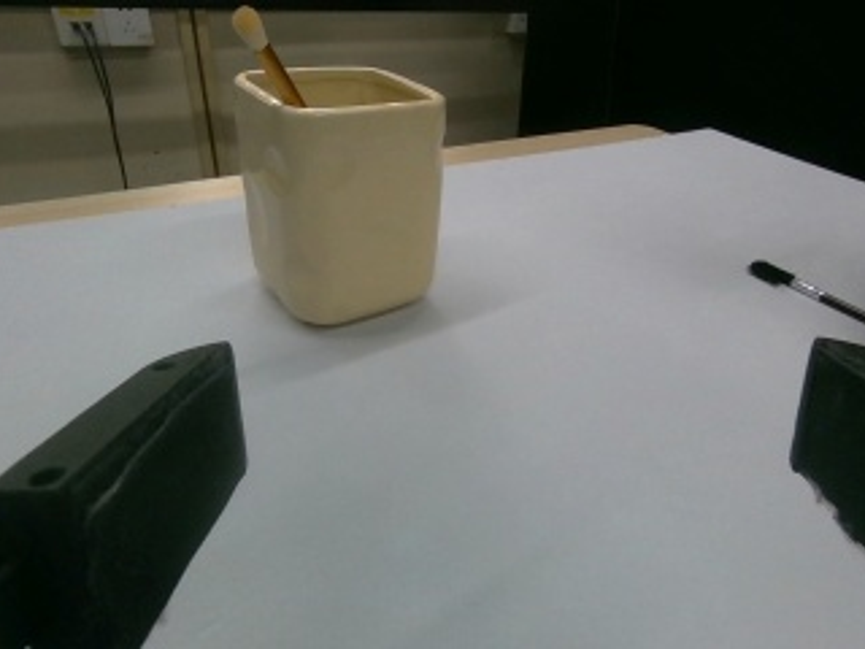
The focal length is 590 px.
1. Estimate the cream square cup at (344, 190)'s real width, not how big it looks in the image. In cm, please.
The cream square cup at (344, 190): about 9.5 cm.
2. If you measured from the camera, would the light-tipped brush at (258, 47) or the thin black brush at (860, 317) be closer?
That would be the light-tipped brush.
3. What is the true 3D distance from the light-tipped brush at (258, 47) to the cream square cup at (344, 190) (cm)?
My estimate is 6.4 cm.
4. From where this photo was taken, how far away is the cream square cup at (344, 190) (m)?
Roughly 0.258 m from the viewpoint.
